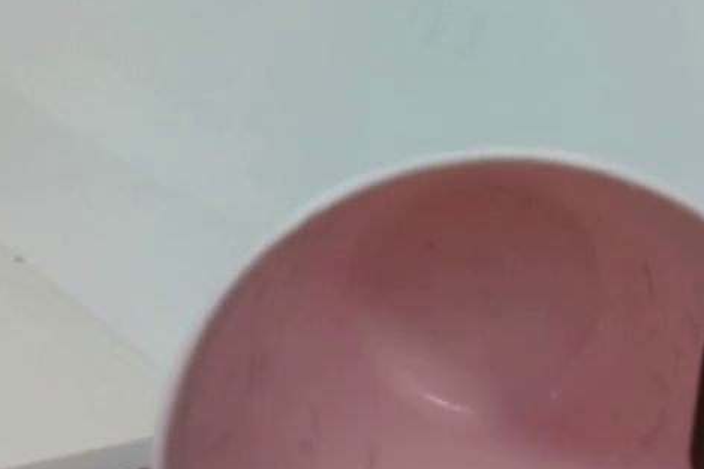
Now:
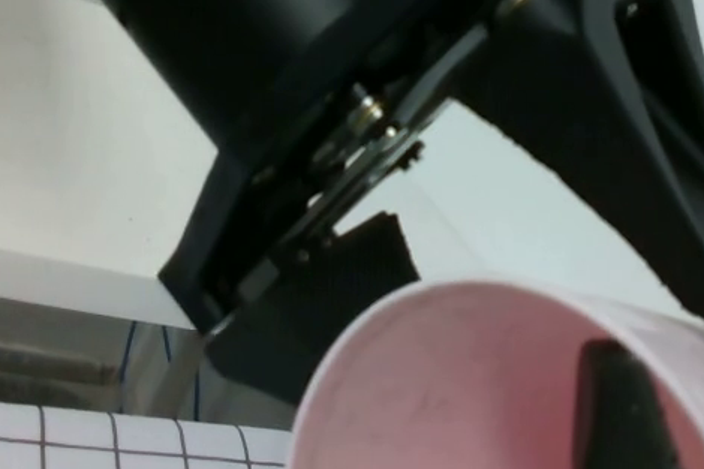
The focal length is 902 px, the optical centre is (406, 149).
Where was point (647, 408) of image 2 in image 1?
on the gripper
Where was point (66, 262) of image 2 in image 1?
out of view
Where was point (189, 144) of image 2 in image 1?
out of view
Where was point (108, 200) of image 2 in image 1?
out of view
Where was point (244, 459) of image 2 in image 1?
out of view
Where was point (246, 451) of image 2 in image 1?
out of view
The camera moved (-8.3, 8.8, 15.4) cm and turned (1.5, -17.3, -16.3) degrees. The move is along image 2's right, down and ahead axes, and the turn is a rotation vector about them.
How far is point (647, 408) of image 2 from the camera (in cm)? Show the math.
Same point in image 1: it moves with the camera, so can't triangulate
Estimated depth ~ 9.2 cm
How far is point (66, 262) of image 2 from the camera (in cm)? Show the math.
Same point in image 1: out of view, so can't triangulate
Estimated depth ~ 59.3 cm
